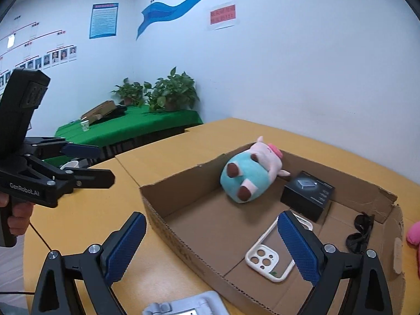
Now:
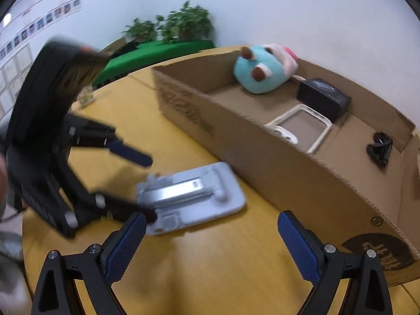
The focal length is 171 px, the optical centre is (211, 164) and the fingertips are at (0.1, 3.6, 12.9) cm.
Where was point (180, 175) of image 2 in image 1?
[178, 304]
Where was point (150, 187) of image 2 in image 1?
[154, 314]
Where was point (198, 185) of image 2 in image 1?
out of view
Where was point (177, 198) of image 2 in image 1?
out of view
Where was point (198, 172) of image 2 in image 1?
[193, 303]
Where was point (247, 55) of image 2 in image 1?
[233, 174]
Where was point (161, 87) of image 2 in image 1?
[150, 213]
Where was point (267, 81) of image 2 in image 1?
[252, 196]
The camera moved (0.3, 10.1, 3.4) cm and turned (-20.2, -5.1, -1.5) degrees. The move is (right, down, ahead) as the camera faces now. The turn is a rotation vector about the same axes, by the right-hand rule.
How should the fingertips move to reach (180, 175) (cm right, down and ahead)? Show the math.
Same point in image 1: (178, 304)
Lens distortion: too large to triangulate
Depth by eye ≈ 18.5 cm
Right of the camera = (x − centre x) × depth / focal length = (180 − 211) × 18.5 / 171 = -3.4 cm
Down from the camera = (y − centre y) × depth / focal length = (175 − 164) × 18.5 / 171 = 1.2 cm
Offset = (right, down, depth) − fingertips = (-3.4, 1.2, 18.5) − (0.1, 3.6, 12.9) = (-3.5, -2.4, 5.6) cm
If I closed now, would that point be between the fingertips? no
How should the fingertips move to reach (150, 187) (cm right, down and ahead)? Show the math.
Same point in image 1: (154, 314)
Lens distortion: too large to triangulate
Depth by eye ≈ 16.9 cm
Right of the camera ≈ -6.3 cm
Down from the camera ≈ 2.4 cm
Offset = (right, down, depth) − fingertips = (-6.3, 2.4, 16.9) − (0.1, 3.6, 12.9) = (-6.4, -1.2, 4.0) cm
If I closed now, would that point be between the fingertips? no
